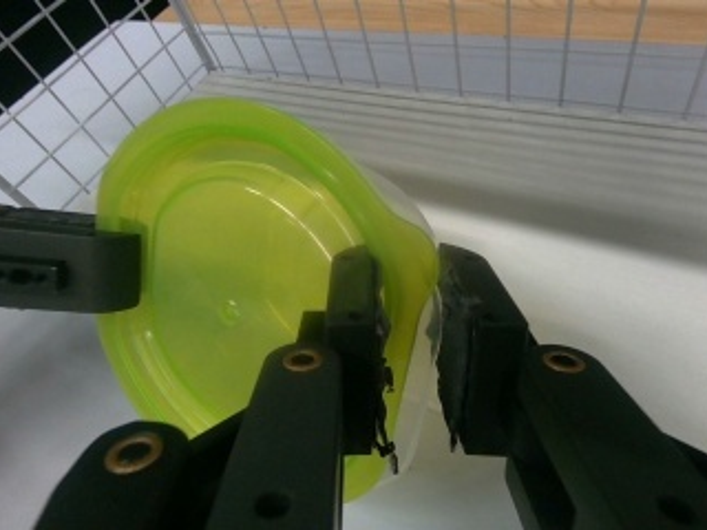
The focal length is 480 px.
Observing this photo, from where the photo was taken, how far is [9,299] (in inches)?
5.27

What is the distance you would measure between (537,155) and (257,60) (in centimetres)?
21.1

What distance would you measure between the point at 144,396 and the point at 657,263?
0.583 feet

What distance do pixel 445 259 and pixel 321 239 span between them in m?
0.032

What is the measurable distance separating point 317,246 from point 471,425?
0.058 m

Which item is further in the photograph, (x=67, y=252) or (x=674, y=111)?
(x=674, y=111)

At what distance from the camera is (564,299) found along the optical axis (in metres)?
0.171

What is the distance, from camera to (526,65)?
257 mm

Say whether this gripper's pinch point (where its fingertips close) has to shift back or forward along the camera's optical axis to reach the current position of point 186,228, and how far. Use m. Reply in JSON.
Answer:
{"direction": "forward", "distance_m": 0.023}

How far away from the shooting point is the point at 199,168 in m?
0.133

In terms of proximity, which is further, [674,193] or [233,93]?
[233,93]

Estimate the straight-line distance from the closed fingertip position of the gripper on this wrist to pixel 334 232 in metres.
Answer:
0.021

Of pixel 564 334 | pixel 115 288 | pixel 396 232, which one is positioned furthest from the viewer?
pixel 564 334

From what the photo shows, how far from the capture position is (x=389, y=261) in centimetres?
10.3

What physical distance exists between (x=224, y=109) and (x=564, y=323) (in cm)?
13.0

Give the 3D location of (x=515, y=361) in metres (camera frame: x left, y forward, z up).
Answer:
(-0.026, 0.075, -0.015)

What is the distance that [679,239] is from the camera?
0.565 ft

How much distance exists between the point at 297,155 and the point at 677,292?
137 millimetres

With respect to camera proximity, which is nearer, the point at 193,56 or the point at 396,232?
the point at 396,232

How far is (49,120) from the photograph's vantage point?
0.388 metres

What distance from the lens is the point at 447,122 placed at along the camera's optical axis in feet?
0.794

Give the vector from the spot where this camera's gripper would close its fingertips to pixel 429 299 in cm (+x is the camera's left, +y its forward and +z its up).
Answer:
(-0.6, -1.5, -0.1)

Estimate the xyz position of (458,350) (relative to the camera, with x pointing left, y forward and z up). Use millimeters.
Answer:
(-18, 81, -14)

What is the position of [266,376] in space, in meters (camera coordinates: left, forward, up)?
(0.013, 0.069, -0.016)

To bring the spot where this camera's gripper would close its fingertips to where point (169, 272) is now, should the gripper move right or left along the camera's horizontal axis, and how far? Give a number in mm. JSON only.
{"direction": "left", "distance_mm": 63}

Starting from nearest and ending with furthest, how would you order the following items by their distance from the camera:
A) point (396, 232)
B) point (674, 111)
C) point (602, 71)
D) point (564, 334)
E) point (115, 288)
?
point (396, 232) < point (115, 288) < point (564, 334) < point (674, 111) < point (602, 71)

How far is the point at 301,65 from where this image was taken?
0.315m
